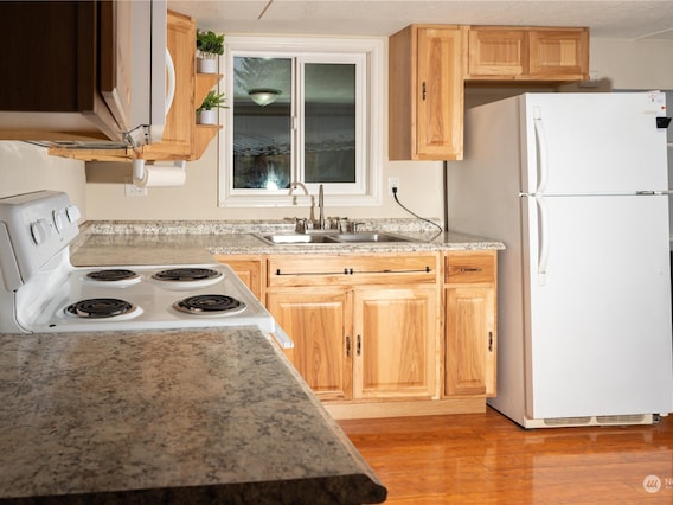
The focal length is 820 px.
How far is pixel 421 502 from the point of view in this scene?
3.09 metres

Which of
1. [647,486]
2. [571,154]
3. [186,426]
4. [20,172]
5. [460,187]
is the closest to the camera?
[186,426]

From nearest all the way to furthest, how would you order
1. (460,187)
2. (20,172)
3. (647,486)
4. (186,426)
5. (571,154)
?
1. (186,426)
2. (20,172)
3. (647,486)
4. (571,154)
5. (460,187)

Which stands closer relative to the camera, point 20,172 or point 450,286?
point 20,172

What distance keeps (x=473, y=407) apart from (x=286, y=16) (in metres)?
2.27

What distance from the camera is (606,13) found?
4.17 metres

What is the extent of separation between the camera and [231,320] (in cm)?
194

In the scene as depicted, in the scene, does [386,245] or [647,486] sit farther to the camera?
[386,245]

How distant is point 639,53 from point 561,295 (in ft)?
6.33

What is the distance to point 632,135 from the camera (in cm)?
398

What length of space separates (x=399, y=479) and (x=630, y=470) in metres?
0.98

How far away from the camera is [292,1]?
385 centimetres

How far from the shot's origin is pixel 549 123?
3.91 m

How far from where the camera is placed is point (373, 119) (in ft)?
15.8

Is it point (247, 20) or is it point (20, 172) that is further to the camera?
point (247, 20)

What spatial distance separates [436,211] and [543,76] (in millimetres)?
999

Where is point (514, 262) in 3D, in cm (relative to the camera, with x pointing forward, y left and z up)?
(409, -90, -5)

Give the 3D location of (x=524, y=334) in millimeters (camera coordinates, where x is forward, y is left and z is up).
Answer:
(4022, -929, -407)

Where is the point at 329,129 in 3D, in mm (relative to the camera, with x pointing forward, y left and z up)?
(4881, 39, 733)

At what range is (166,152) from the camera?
3.86 meters

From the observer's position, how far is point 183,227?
456 cm

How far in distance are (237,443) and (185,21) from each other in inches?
128

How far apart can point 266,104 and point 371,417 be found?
6.24ft
